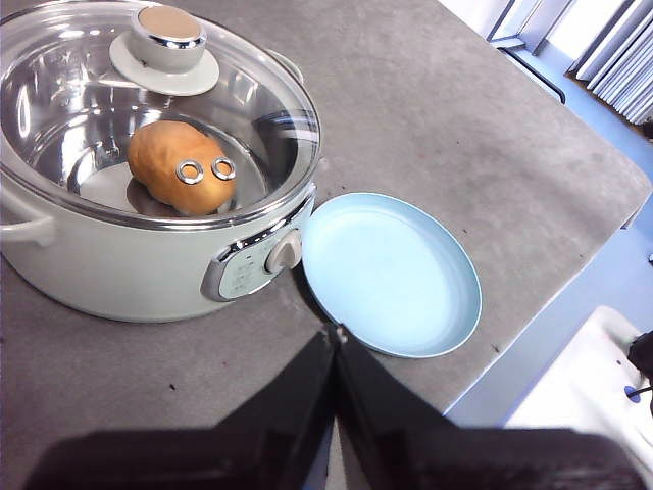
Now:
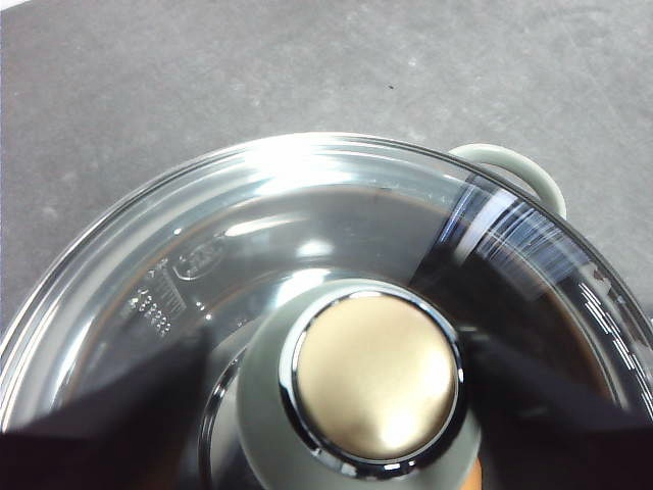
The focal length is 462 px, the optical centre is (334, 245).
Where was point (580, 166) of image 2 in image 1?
[355, 131]
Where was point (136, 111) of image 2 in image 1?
hidden
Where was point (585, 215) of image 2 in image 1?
[351, 154]
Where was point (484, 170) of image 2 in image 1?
[260, 46]
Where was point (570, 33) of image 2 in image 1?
[371, 69]
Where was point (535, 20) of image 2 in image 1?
[351, 57]
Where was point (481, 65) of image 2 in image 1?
[309, 68]
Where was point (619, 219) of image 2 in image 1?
[371, 160]
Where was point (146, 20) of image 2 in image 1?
out of view
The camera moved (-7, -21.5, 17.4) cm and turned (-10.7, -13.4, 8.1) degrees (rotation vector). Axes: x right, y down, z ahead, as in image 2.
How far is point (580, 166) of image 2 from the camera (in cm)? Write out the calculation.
Match in image 1: (355, 131)
Lens distortion: small
Corrected for the turn = (355, 131) rotated by (10.7, 13.4, -8.1) degrees = (447, 17)
Disparity in y = 17 - 166 = -149 px
Pixels from centre = 17 - 245 = -228 px
Depth = (focal length * move down - pixels from centre * move ahead) / disparity = (462 * (-21.5) - (-228) * 17.4) / (-149) = (-9933 - (-3967.2)) / (-149) = -5965.8 / (-149) = 40.0 cm
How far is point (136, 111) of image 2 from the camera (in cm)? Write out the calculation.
Match in image 1: hidden, so can't triangulate
Depth by eye ~ 39.0 cm
